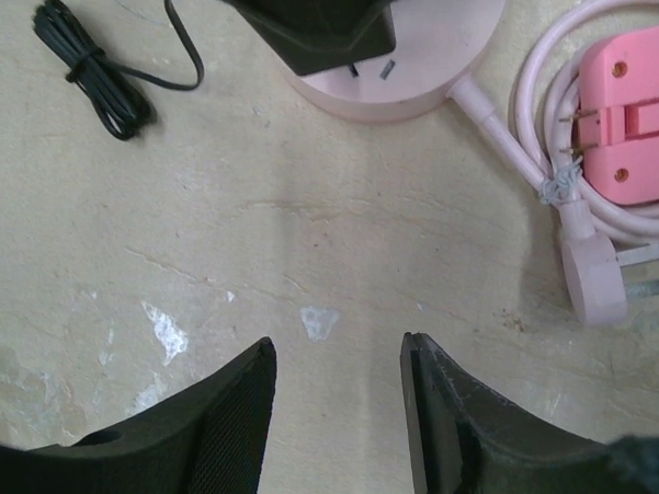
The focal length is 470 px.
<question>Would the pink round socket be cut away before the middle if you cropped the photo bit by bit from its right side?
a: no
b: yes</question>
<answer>b: yes</answer>
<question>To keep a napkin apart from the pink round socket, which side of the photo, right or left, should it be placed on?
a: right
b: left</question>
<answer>b: left</answer>
